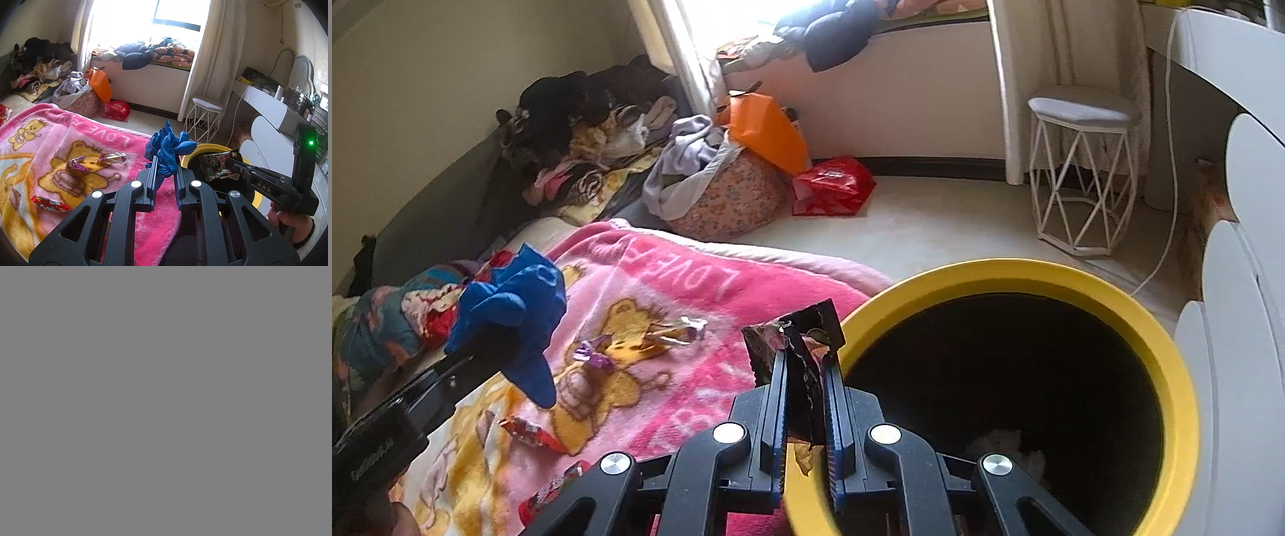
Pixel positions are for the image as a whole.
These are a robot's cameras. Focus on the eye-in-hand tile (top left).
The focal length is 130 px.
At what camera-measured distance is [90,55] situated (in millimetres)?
1335

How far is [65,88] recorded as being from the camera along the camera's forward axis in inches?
39.57

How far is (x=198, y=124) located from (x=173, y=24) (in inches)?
66.63

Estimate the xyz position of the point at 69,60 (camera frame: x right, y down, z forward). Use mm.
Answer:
(-1290, -951, 1158)

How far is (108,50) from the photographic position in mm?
1411

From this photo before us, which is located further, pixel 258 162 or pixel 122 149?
pixel 258 162

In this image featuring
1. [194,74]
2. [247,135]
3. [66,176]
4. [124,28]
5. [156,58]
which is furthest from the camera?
[124,28]

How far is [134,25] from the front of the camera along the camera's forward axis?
1.597 m

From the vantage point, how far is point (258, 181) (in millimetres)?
110

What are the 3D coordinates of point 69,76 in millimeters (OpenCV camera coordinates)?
(-1068, -615, 1039)

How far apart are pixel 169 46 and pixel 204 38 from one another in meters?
0.463

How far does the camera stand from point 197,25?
1474 mm

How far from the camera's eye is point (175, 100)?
4.947 ft

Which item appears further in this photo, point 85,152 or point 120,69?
point 120,69

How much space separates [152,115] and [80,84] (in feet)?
3.261

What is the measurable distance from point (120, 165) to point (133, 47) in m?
1.508

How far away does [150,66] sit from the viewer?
4.368 ft
